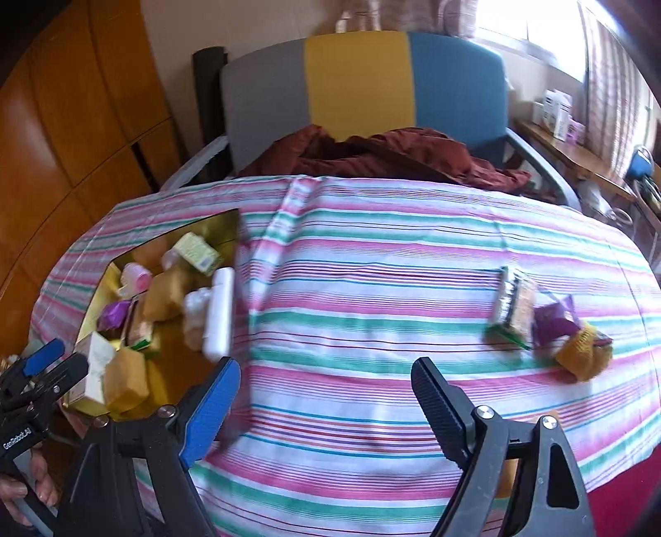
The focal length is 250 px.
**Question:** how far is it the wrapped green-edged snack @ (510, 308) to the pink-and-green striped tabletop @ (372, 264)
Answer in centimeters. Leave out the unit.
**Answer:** 17.0

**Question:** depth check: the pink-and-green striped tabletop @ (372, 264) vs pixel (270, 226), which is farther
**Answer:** pixel (270, 226)

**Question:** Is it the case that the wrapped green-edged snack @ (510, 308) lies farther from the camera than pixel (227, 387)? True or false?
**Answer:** True

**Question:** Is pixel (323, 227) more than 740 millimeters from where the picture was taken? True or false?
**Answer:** False

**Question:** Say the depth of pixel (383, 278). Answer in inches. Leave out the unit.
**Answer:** 11.2

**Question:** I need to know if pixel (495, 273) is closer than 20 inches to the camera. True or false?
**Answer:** True

